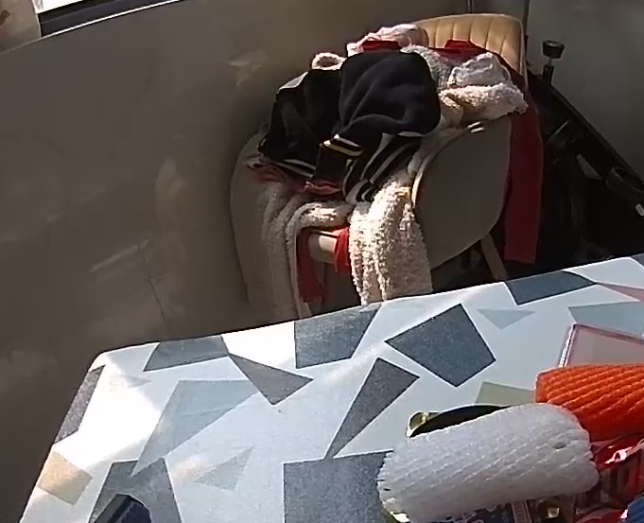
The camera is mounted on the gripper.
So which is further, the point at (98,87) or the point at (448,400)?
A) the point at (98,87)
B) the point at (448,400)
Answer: A
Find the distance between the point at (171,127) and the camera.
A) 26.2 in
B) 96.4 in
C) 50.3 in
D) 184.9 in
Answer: C
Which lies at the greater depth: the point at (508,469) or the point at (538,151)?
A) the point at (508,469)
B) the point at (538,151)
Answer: B
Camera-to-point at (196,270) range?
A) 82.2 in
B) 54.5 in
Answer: B
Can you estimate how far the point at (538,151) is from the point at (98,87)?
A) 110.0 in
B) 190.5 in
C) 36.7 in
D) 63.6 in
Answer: C
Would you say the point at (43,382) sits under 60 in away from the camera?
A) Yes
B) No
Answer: A
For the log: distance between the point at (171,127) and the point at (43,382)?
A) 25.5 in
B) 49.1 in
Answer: A
